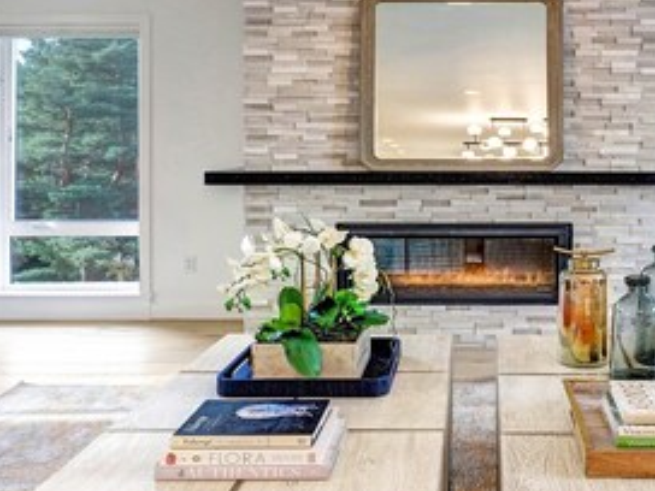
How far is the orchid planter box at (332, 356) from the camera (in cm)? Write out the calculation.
Opposite edges: (251, 364), (369, 355)
Real size ≈ 32.0 cm
Apparent size = √((369 − 251)² + (364 − 355)²) = 118 px
Focal length ≈ 1230 px
Distance from the camera = focal length × real size / apparent size = 1230 × 32.0 / 118 = 333.6 cm
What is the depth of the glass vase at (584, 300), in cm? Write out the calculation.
Opposite edges: (584, 246), (584, 368)
Real size ≈ 37.2 cm
Apparent size = 368 − 246 = 122 px
Distance from the camera = focal length × real size / apparent size = 1230 × 37.2 / 122 = 375.0 cm
